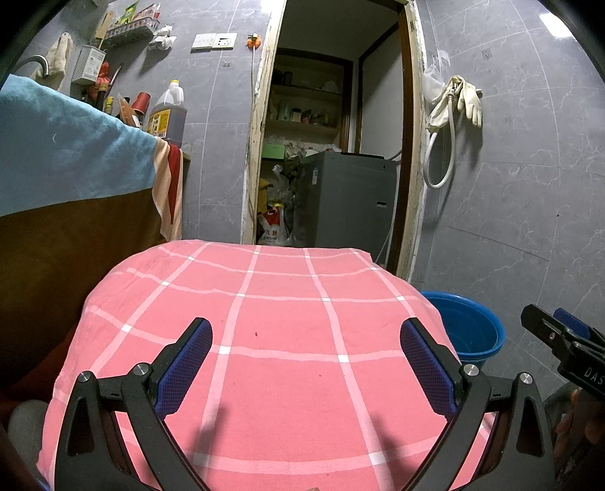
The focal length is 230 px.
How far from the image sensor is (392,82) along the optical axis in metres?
1.23

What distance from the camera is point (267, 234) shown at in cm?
174.4

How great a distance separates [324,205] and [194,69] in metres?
0.93

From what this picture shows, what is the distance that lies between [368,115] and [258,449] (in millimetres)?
2082

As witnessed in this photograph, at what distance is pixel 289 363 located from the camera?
0.18 metres

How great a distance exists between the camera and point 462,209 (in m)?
0.80

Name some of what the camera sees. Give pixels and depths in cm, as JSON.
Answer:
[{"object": "open doorway", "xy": [333, 132], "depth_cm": 198.3}, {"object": "hose", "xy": [452, 139], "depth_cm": 73.5}, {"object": "pink checked cloth", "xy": [287, 321], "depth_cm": 23.6}, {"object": "grey appliance", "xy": [348, 200], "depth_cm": 124.8}]

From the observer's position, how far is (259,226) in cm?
176.2

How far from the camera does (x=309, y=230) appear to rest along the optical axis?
1.37 m

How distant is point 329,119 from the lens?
76.22 inches

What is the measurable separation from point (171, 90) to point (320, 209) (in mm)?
918

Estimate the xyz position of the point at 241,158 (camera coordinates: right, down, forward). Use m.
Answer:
(-0.219, -0.337, 0.744)

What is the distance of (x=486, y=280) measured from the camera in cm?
67.2

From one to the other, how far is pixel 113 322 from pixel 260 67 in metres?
0.91

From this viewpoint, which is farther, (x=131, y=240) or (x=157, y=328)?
(x=131, y=240)

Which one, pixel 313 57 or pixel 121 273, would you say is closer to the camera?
pixel 121 273

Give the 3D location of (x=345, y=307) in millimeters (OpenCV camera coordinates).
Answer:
(49, 64, 271)

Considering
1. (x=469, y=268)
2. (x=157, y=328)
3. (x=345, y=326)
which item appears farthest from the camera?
(x=469, y=268)
